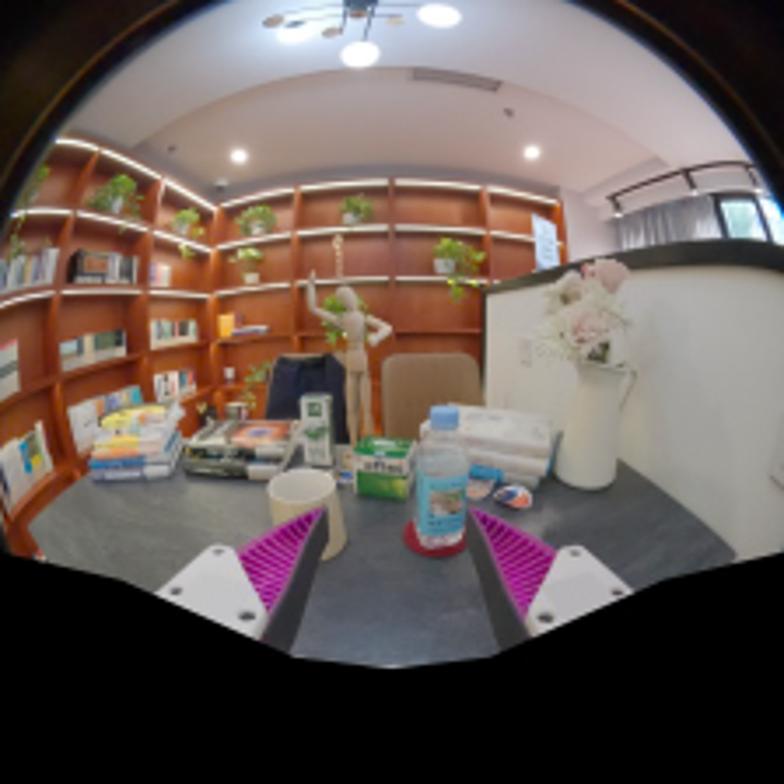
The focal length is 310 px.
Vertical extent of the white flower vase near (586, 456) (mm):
194
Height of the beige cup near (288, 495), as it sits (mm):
87
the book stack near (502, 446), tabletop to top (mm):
79
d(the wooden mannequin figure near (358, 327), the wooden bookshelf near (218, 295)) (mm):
2504
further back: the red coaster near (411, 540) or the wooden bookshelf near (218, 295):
wooden bookshelf
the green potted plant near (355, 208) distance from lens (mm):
2157
